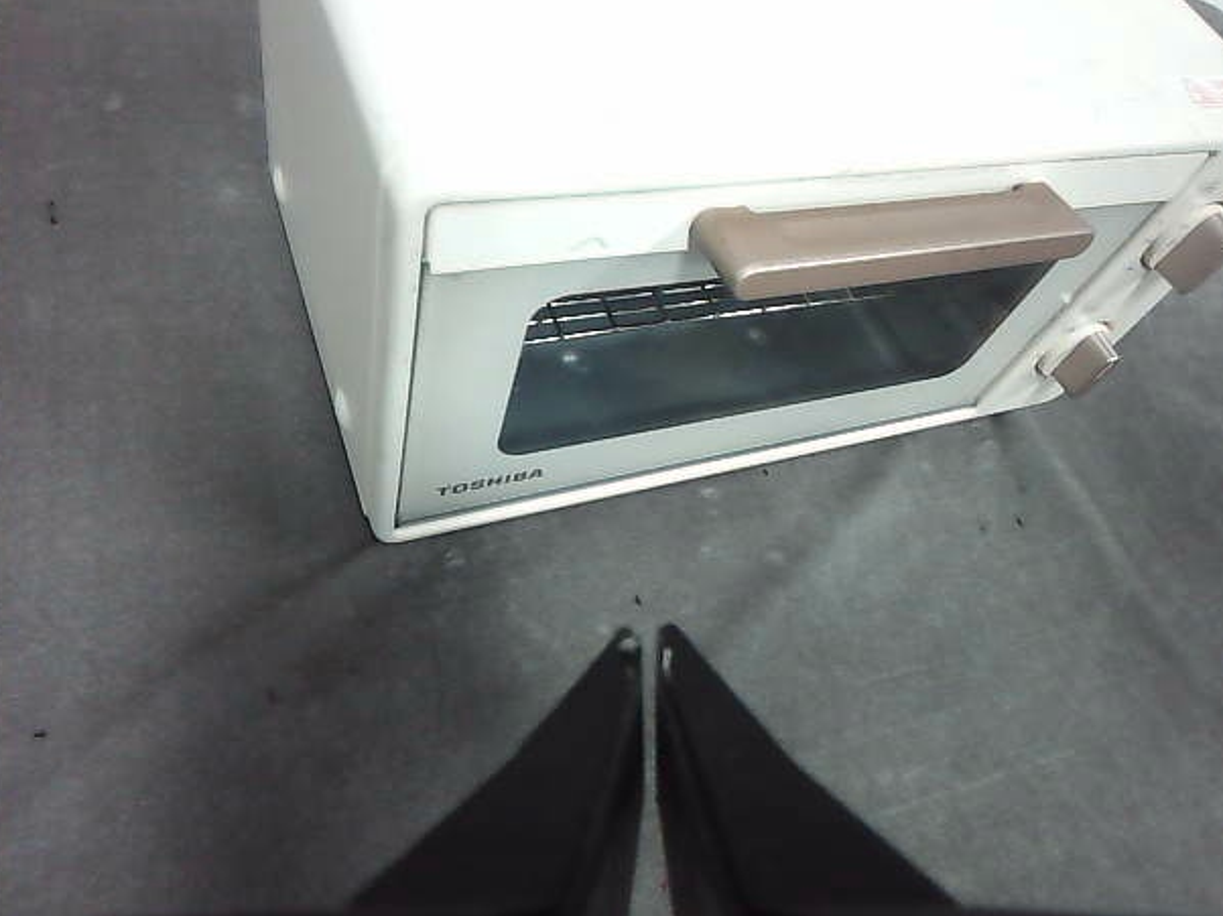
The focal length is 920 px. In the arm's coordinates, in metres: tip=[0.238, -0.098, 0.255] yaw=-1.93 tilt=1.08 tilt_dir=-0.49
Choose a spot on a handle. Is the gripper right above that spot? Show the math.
Handle: pixel (801, 250)
Spot straight below the gripper: below the picture
Offset right in the picture ≈ 0.047 m
Offset up in the picture ≈ 0.133 m
Picture right, in the arm's axes = (cos(yaw), sin(yaw)) = (cos(-1.93), sin(-1.93)) = (-0.352, -0.936)
Picture up, in the arm's axes = (-sin(yaw), cos(yaw)) = (0.936, -0.352)
Move = offset right · picture right + offset up · picture up = 0.047 · (-0.352, -0.936) + 0.133 · (0.936, -0.352) = (0.108, -0.091) m
Target = tip + move = (0.238, -0.098) + (0.108, -0.091) = (0.346, -0.189) m
Distance to move = √(0.108² + (-0.091)²) = 0.141 m
Lined up (within 0.02 m)? 0.141 ≥ 0.02, so no
